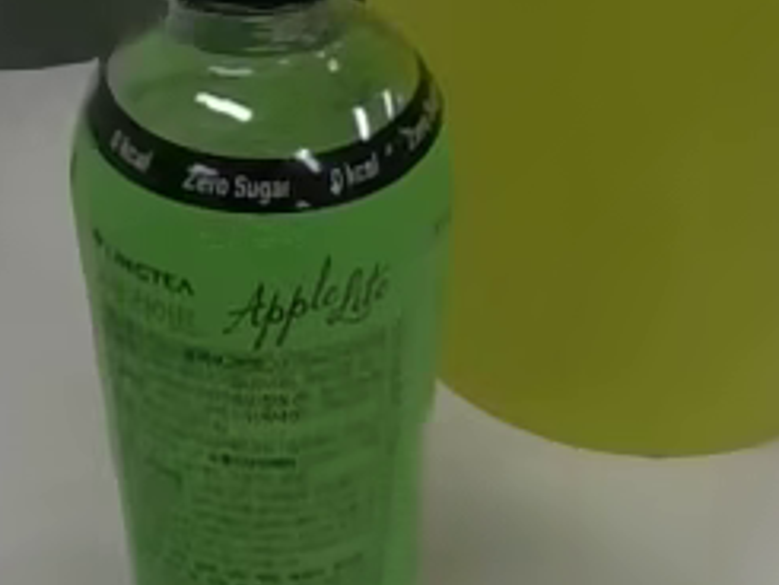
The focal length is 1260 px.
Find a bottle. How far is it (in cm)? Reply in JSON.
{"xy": [265, 217], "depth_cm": 17.9}
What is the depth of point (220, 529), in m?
0.230
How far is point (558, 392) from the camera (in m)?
0.351
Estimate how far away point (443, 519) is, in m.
0.346
